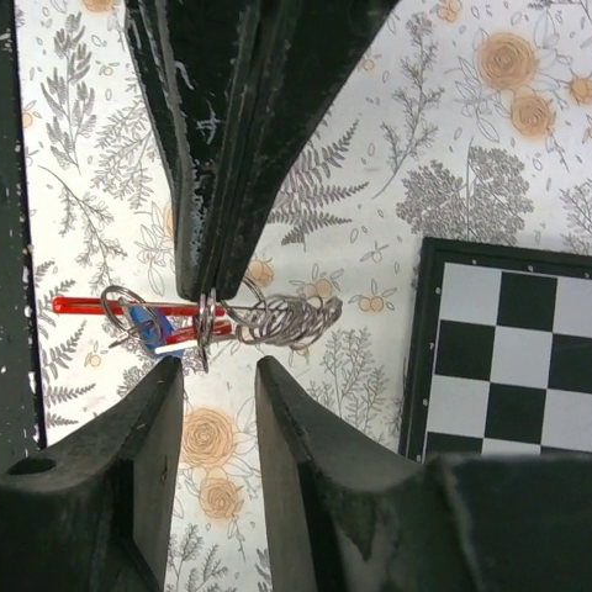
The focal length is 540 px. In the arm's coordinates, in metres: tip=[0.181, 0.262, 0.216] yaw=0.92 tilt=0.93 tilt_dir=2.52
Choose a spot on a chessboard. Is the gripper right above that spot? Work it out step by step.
Chessboard: pixel (574, 358)
Going straight down, the gripper lands at: (233, 347)
Gap right in the picture ≈ 0.213 m
Gap up in the picture ≈ -0.007 m
Picture right, in the arm's axes = (cos(yaw), sin(yaw)) = (cos(0.92), sin(0.92)) = (0.606, 0.796)
Picture up, in the arm's axes = (-sin(yaw), cos(yaw)) = (-0.796, 0.606)
Move = gap right * picture right + gap up * picture up = 0.213 * (0.606, 0.796) + (-0.007) * (-0.796, 0.606) = (0.135, 0.165) m
New position = tip + move = (0.181, 0.262) + (0.135, 0.165) = (0.316, 0.427) m
Length of the move = sqrt(0.135^2 + 0.165^2) = 0.213 m
Lined up (within 0.02 m)? 0.213 >= 0.02, so no
